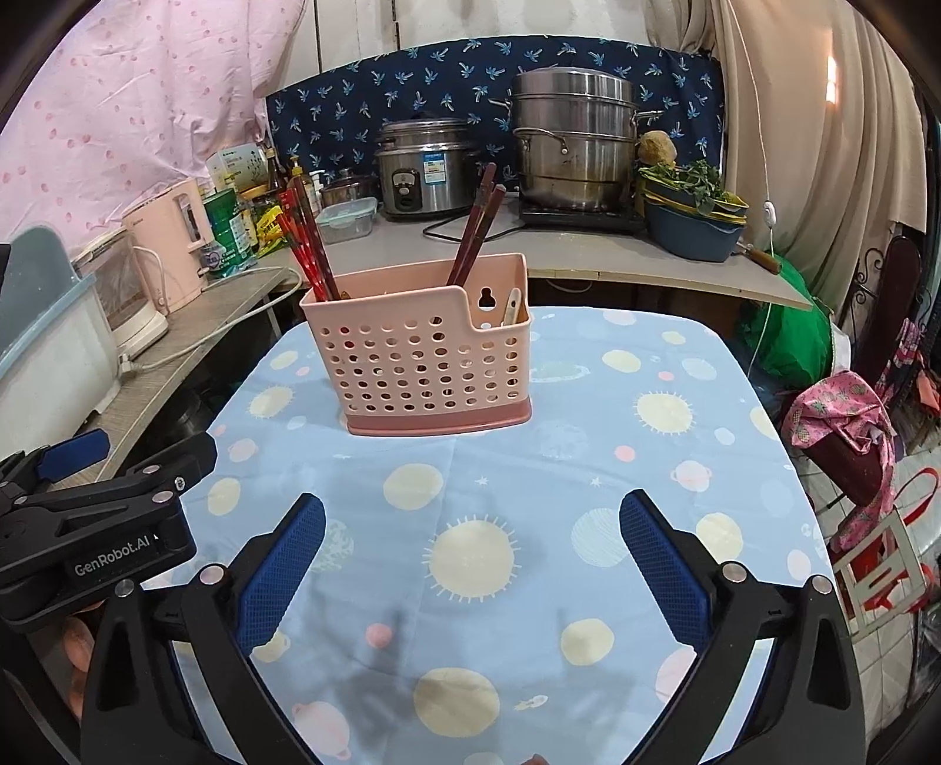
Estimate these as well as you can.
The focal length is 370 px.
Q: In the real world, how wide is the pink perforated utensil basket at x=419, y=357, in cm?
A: 18 centimetres wide.
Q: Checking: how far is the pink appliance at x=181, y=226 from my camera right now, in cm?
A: Approximately 49 centimetres.
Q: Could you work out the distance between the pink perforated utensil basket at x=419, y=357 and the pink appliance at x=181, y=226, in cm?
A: approx 65 centimetres
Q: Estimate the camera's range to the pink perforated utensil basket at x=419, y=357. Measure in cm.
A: Roughly 30 centimetres from the viewpoint.
